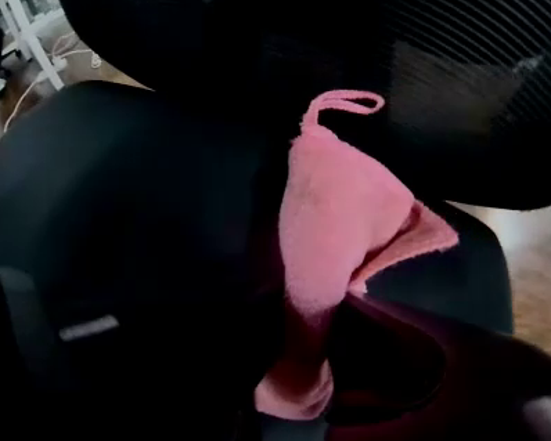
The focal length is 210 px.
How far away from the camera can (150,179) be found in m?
0.14

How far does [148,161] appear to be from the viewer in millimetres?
148

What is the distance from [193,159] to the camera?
149 mm

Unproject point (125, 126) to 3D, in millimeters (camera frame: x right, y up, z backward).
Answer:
(-136, 74, -157)

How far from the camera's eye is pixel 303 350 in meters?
0.10

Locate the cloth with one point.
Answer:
(334, 217)

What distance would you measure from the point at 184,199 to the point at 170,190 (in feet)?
0.04

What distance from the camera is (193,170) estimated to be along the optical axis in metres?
0.15

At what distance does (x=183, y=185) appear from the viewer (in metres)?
0.14

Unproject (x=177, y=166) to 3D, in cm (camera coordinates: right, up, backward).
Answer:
(-7.3, 3.7, -14.7)

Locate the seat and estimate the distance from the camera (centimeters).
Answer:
(119,187), 14.1 centimeters

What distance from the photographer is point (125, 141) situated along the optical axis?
15.2 cm

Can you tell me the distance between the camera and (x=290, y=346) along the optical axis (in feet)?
0.34
